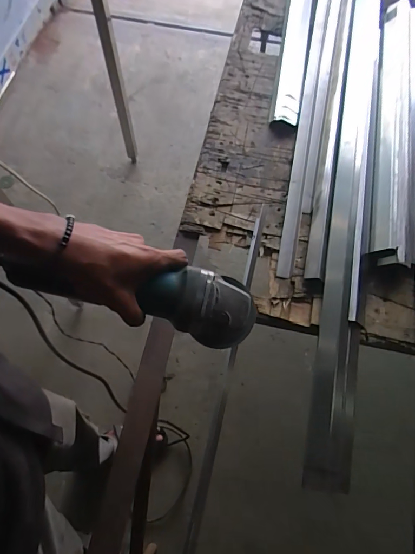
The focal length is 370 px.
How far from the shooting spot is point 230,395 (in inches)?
49.06

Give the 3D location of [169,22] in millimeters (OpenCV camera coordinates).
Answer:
(-210, -1377, 2115)

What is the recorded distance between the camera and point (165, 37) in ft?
7.01

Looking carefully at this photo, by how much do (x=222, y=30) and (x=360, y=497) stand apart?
7.495ft

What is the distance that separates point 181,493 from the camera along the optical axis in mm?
1122

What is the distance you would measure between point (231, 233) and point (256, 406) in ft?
2.66

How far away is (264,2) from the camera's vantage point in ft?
2.81

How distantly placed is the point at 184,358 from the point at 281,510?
0.56 meters

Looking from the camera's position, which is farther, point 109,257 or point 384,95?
point 384,95

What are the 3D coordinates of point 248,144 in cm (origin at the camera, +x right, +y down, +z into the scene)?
(7.3, -23.7, 68.9)

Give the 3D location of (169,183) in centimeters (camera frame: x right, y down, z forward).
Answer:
(-17.1, -41.2, 168.0)

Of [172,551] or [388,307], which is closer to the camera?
[388,307]

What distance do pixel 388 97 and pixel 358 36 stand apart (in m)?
0.17

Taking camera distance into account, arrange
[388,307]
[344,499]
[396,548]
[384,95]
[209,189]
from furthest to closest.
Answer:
[344,499] > [396,548] > [384,95] > [209,189] > [388,307]

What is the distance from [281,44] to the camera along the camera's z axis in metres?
0.79

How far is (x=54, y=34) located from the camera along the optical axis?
2.11 m

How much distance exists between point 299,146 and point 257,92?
0.15m

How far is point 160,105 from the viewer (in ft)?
5.96

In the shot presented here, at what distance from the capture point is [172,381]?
1.27 m

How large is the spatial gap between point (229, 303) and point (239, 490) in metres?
0.95

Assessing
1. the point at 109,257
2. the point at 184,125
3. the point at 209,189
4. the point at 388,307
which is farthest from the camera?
the point at 184,125

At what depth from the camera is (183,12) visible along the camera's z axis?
213.1cm

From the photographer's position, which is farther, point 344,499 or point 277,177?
point 344,499
